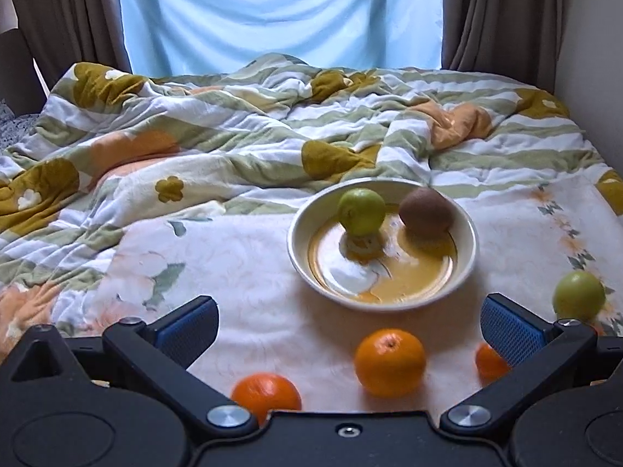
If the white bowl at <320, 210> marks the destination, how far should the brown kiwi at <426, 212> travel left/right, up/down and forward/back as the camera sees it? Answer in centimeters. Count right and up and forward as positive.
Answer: (-11.8, 0.2, 3.0)
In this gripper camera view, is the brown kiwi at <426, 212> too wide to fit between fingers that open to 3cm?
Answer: Yep
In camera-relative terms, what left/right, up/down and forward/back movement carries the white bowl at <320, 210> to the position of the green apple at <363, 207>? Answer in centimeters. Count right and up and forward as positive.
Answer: (4.8, 0.3, -3.5)
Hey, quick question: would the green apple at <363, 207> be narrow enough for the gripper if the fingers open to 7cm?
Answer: Yep
